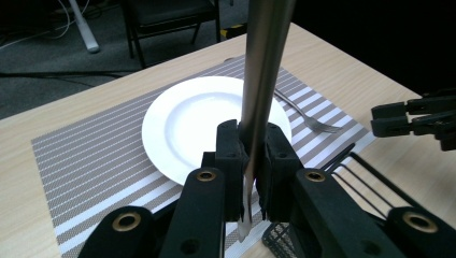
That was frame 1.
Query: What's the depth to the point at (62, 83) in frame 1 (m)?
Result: 1.321 meters.
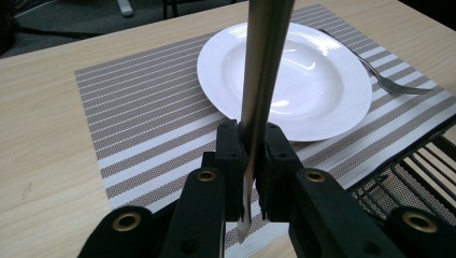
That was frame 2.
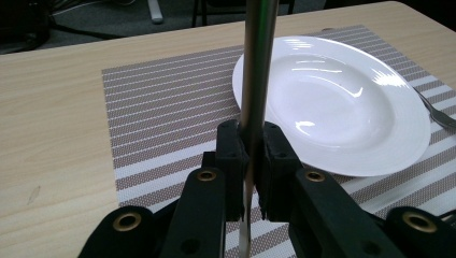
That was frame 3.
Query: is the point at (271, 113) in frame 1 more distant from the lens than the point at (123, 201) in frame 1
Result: Yes.
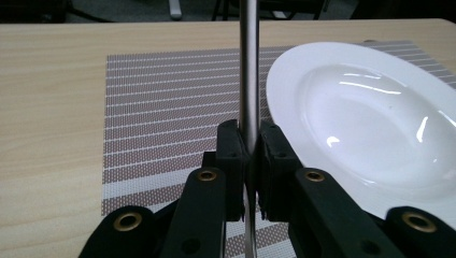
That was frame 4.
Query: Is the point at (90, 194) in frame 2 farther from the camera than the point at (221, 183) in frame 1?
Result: Yes.
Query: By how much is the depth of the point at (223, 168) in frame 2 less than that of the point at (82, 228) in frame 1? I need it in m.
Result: 0.190 meters.
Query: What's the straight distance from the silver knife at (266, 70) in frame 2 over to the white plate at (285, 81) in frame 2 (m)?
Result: 0.258 meters.
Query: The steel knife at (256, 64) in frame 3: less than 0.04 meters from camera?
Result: No.
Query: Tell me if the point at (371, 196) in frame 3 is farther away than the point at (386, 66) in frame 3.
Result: No.
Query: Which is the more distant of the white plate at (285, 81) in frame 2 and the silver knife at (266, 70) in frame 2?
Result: The white plate.
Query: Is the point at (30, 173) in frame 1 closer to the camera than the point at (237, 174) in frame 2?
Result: No.
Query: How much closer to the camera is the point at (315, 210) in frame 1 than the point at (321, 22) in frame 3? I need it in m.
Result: 0.364 meters.
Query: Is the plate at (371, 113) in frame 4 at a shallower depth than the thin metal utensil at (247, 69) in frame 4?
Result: No.
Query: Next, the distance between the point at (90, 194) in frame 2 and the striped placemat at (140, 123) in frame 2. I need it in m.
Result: 0.089 meters.
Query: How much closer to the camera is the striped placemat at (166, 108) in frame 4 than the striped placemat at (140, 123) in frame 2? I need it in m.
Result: 0.053 meters.
